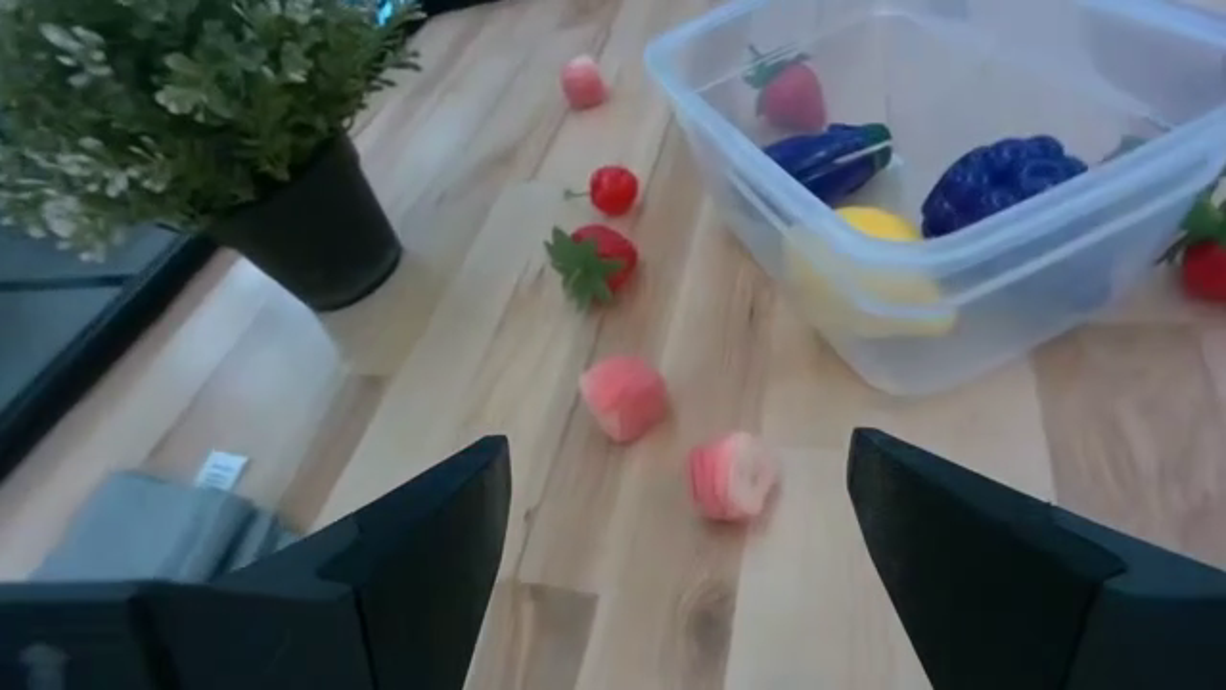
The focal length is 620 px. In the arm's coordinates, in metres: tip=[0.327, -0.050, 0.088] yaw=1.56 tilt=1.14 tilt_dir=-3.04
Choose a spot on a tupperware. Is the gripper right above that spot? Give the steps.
Tupperware: at (1096, 73)
Where the gripper would land: (737, 652)
Offset right in the image ≈ 0.140 m
Offset up in the image ≈ 0.137 m
Image right, in the arm's axes = (cos(yaw), sin(yaw)) = (cos(1.56), sin(1.56)) = (0.011, 1.000)
Image up, in the arm's axes = (-sin(yaw), cos(yaw)) = (-1.000, 0.011)
Move = offset right * image right + offset up * image up = 0.140 * (0.011, 1.000) + 0.137 * (-1.000, 0.011) = (-0.135, 0.142) m
New position = tip + move = (0.327, -0.050) + (-0.135, 0.142) = (0.192, 0.092) m
Length of the move = sqrt((-0.135)^2 + 0.142^2) = 0.196 m
Lined up (within 0.02 m)? 0.196 >= 0.02, so no
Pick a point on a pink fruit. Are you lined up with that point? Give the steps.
Pink fruit: at (623, 391)
Where the gripper would land: (737, 652)
Offset right in the image ≈ -0.028 m
Offset up in the image ≈ 0.085 m
Image right, in the arm's axes = (cos(yaw), sin(yaw)) = (cos(1.56), sin(1.56)) = (0.011, 1.000)
Image up, in the arm's axes = (-sin(yaw), cos(yaw)) = (-1.000, 0.011)
Move = offset right * image right + offset up * image up = -0.028 * (0.011, 1.000) + 0.085 * (-1.000, 0.011) = (-0.085, -0.027) m
New position = tip + move = (0.327, -0.050) + (-0.085, -0.027) = (0.242, -0.077) m
Length of the move = sqrt((-0.085)^2 + (-0.027)^2) = 0.089 m
Lined up (within 0.02 m)? 0.089 >= 0.02, so no
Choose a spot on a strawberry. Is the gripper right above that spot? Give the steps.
Strawberry: at (594, 255)
Where the gripper would land: (737, 652)
Offset right in the image ≈ -0.039 m
Offset up in the image ≈ 0.157 m
Image right, in the arm's axes = (cos(yaw), sin(yaw)) = (cos(1.56), sin(1.56)) = (0.011, 1.000)
Image up, in the arm's axes = (-sin(yaw), cos(yaw)) = (-1.000, 0.011)
Move = offset right * image right + offset up * image up = -0.039 * (0.011, 1.000) + 0.157 * (-1.000, 0.011) = (-0.157, -0.037) m
New position = tip + move = (0.327, -0.050) + (-0.157, -0.037) = (0.170, -0.087) m
Length of the move = sqrt((-0.157)^2 + (-0.037)^2) = 0.161 m
Lined up (within 0.02 m)? 0.161 >= 0.02, so no
